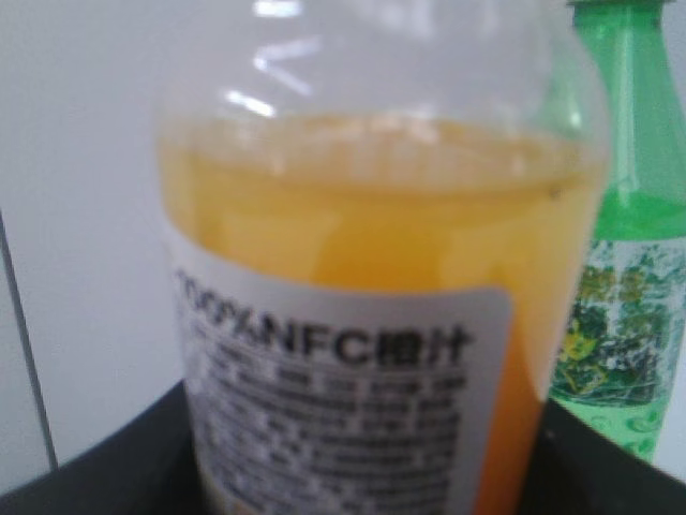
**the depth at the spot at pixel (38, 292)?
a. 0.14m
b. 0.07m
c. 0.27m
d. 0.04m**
c. 0.27m

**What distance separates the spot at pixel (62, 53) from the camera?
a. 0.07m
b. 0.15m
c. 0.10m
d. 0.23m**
d. 0.23m

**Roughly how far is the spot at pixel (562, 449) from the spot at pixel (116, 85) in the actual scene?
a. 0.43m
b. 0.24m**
b. 0.24m

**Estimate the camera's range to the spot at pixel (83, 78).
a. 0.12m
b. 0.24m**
b. 0.24m

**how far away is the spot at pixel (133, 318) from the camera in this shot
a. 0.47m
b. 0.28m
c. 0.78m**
b. 0.28m

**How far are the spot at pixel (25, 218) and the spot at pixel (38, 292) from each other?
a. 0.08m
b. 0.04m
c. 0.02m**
b. 0.04m

